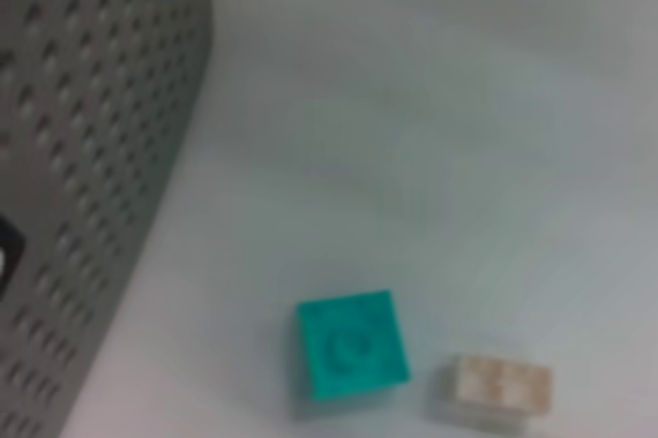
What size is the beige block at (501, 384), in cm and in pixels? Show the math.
Real size: about 3.1 cm
Edges: (456, 377), (551, 393)
Apparent size = sqrt((551 - 456)^2 + (393 - 377)^2) = 96 px
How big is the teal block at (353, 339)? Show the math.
Real size: about 3.1 cm
Edges: (346, 296), (362, 393)
Apparent size = sqrt((362 - 346)^2 + (393 - 296)^2) = 98 px
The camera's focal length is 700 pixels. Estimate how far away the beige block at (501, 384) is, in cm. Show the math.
Distance = focal length * real size / apparent size = 700 * 3.1 / 96 = 22.6 cm
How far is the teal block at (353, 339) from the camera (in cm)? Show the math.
Distance = focal length * real size / apparent size = 700 * 3.1 / 98 = 22.1 cm
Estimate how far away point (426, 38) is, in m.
0.283
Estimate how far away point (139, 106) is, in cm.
18.2
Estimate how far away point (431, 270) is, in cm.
24.9
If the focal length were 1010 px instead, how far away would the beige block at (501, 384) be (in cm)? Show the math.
Distance = focal length * real size / apparent size = 1010 * 3.1 / 96 = 32.6 cm
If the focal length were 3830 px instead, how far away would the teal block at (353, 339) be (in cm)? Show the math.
Distance = focal length * real size / apparent size = 3830 * 3.1 / 98 = 121.2 cm
